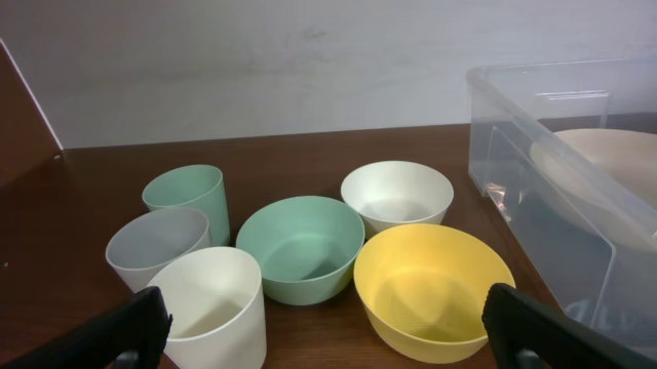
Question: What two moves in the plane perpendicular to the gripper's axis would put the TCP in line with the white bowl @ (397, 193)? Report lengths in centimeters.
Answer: To line the gripper up with the white bowl @ (397, 193) in its own frame, it should move 8.5 centimeters right and 12.0 centimeters down.

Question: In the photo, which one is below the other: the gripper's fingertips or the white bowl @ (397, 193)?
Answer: In the photo, the gripper's fingertips are below the white bowl @ (397, 193).

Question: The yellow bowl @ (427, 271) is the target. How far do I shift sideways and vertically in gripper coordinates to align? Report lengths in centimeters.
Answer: It's 9.3 centimeters right and 13.9 centimeters down in the gripper's frame.

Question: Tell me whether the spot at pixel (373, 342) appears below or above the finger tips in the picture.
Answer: The spot at pixel (373, 342) appears below the finger tips in the picture.

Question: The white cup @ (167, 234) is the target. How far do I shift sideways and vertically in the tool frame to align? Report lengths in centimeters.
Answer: Aligning the claw with the white cup @ (167, 234) in the end effector's frame takes 14.5 centimeters left and 9.9 centimeters down.

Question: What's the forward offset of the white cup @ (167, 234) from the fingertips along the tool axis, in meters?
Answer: That'd be 0.177 meters.

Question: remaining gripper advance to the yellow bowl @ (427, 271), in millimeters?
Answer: Approx. 176 millimeters.

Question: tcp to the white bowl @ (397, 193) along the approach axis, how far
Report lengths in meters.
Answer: 0.299 meters from the fingertips.

